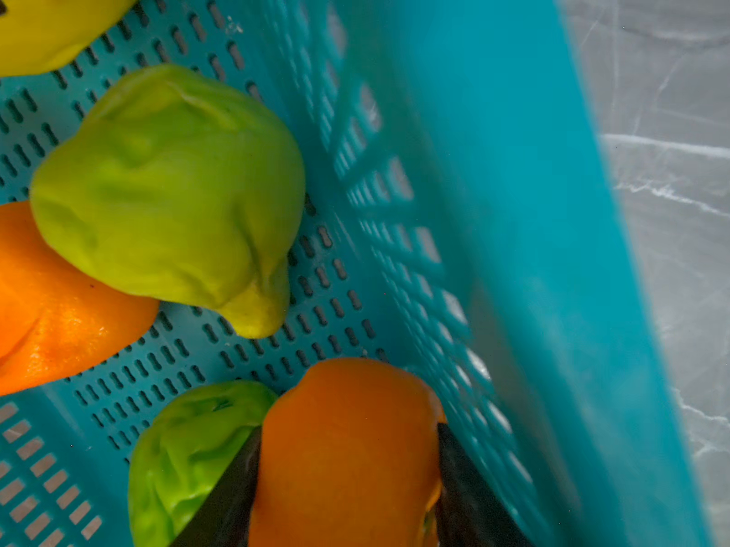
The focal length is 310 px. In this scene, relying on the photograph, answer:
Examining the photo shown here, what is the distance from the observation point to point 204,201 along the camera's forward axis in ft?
0.24

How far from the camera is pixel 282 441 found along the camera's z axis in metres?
0.07

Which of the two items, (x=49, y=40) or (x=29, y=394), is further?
(x=29, y=394)

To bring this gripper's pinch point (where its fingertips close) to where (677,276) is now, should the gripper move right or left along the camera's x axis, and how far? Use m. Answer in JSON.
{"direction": "right", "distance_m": 0.138}

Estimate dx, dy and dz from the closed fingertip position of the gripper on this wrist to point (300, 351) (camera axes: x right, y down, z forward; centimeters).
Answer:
(-2.7, -1.2, 5.6)

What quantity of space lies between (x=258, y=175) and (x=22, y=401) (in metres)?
0.20

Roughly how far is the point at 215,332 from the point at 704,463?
0.25 m

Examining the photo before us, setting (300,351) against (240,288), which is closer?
(240,288)

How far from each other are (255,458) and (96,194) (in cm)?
7.0

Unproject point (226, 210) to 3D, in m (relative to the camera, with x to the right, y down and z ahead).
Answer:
(-0.035, -0.015, 0.076)

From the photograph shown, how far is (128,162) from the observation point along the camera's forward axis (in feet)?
0.23

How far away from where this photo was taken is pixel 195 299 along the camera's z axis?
83mm

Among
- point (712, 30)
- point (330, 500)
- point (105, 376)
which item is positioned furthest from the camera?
point (105, 376)

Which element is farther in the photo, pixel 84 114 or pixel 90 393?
pixel 90 393

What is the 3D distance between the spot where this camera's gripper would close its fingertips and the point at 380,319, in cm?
5.5

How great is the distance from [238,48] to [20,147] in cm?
11.3

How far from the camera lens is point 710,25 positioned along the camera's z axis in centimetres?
11.3

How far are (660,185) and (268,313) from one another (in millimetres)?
161

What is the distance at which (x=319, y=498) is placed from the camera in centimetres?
6.7

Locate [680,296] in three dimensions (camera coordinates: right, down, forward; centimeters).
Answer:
(13.5, 0.9, 13.9)

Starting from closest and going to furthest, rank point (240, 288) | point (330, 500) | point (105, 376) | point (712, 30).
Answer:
1. point (330, 500)
2. point (240, 288)
3. point (712, 30)
4. point (105, 376)

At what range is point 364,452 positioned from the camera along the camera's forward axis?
2.77 inches

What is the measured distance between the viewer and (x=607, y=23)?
0.11m

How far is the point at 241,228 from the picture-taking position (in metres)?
0.08

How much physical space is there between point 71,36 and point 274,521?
154mm

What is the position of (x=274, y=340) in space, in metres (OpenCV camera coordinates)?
(-0.045, 0.031, 0.151)

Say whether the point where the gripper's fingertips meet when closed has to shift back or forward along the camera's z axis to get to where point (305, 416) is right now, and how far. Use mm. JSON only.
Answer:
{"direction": "back", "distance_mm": 22}
